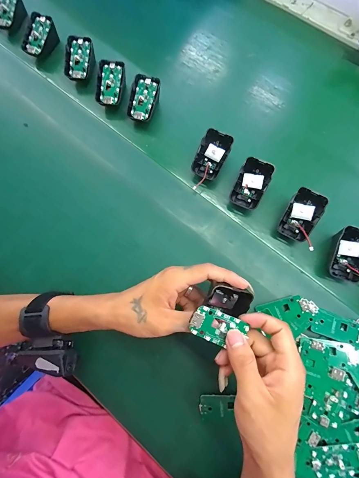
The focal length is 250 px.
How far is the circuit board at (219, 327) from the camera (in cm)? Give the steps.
Edge pixels: (194, 312), (246, 336)
Physical size ~ 5.8 cm
Apparent size = sqrt((246 - 194)**2 + (336 - 312)**2) = 57 px
Distance from the camera = focal length * physical size / apparent size = 250 * 5.8 / 57 = 25.4 cm
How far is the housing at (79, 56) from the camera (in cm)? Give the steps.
Edge pixels: (78, 36), (78, 81)
Physical size ~ 7.9 cm
Apparent size = 81 - 36 = 45 px
Distance from the camera = focal length * physical size / apparent size = 250 * 7.9 / 45 = 43.9 cm
